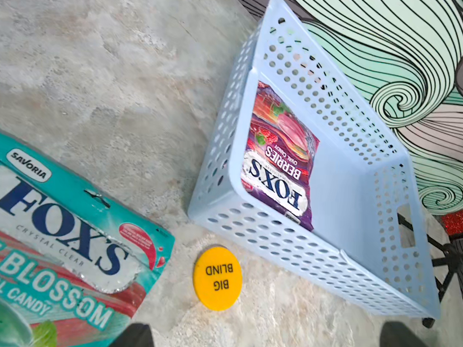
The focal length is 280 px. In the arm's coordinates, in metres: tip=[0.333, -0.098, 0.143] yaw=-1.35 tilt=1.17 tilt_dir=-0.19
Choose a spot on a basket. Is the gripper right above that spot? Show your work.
Basket: at (378, 252)
Spot straight below the gripper: (119, 345)
Offset right in the picture ≈ 0.346 m
Offset up in the picture ≈ 0.120 m
Picture right, in the arm's axes = (cos(yaw), sin(yaw)) = (cos(-1.35), sin(-1.35)) = (0.219, -0.976)
Picture up, in the arm's axes = (-sin(yaw), cos(yaw)) = (0.976, 0.219)
Move = offset right × picture right + offset up × picture up = 0.346 × (0.219, -0.976) + 0.120 × (0.976, 0.219) = (0.193, -0.311) m
Goal = tip + move = (0.333, -0.098) + (0.193, -0.311) = (0.526, -0.409) m
Length of the move = √(0.193² + (-0.311)²) = 0.366 m
Lined up (within 0.02 m)? 0.366 ≥ 0.02, so no
